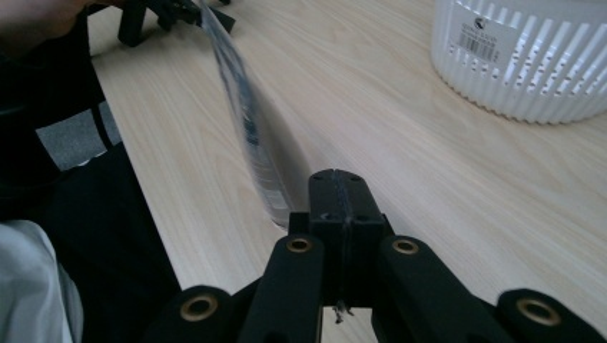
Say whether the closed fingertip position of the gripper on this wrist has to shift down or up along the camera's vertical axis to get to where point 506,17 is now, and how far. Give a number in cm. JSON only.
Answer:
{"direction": "up", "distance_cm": 9.8}

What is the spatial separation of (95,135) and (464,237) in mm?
1505

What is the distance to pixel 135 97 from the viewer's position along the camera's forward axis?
1.100 feet

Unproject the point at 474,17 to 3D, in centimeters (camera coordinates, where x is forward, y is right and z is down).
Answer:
(20.0, 11.1, -10.0)

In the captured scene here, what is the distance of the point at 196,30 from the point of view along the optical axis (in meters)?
0.39

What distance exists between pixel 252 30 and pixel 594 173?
1.137 feet

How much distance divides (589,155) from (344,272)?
227mm

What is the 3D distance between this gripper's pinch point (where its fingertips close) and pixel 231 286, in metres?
0.12

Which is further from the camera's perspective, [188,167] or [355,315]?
[188,167]

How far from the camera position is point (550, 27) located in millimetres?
172

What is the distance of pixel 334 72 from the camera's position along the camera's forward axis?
303 mm

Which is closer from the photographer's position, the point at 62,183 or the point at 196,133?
the point at 196,133

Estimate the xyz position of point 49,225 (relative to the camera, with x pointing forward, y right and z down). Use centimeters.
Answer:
(33.7, -27.7, 5.9)

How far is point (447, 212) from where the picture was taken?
204 mm

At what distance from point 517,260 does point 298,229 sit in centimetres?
15.9

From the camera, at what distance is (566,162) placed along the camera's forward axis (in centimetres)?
20.9

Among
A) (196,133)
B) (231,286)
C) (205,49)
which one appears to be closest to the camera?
(231,286)

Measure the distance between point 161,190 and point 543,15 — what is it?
0.925 ft

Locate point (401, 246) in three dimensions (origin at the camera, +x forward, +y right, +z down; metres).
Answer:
(0.074, 0.023, 0.018)

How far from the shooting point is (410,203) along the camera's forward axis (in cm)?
21.2

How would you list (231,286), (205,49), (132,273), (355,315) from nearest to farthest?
(355,315), (231,286), (132,273), (205,49)

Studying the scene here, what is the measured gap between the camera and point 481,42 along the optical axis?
0.20 m

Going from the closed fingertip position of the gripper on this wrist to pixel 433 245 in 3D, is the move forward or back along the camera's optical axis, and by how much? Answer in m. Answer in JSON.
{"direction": "forward", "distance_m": 0.080}

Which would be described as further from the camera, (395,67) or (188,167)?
(395,67)

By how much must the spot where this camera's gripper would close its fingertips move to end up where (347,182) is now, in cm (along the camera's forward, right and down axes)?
(-0.6, 0.6, -0.3)

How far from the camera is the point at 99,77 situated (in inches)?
14.76

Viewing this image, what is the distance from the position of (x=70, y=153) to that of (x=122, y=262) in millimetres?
1236
